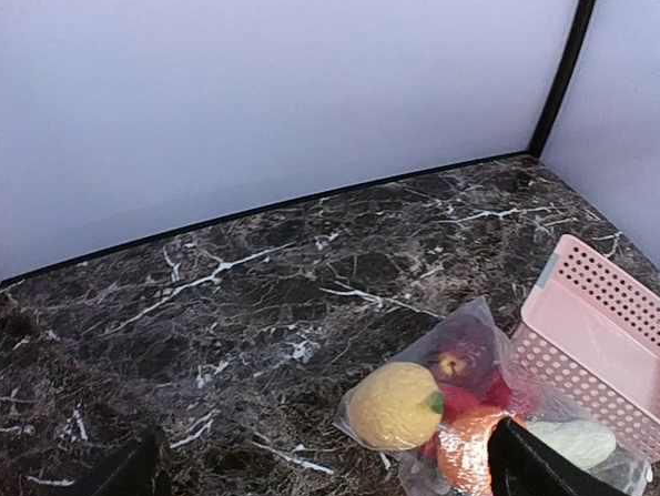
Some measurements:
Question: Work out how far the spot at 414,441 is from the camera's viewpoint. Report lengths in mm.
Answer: 263

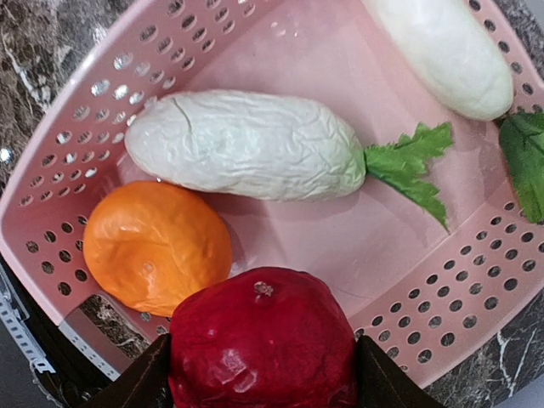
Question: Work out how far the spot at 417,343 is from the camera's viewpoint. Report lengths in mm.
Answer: 132

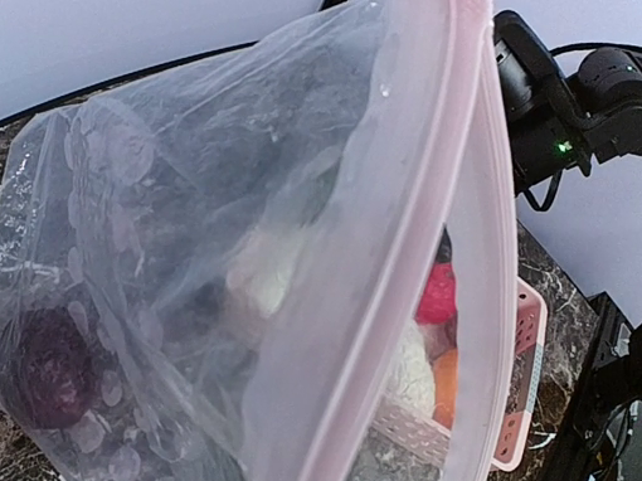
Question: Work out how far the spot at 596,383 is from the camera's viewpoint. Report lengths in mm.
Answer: 503

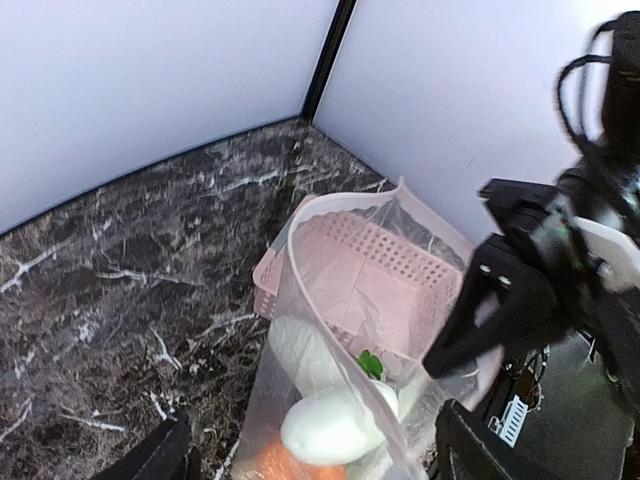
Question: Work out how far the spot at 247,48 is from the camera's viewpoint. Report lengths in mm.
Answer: 632

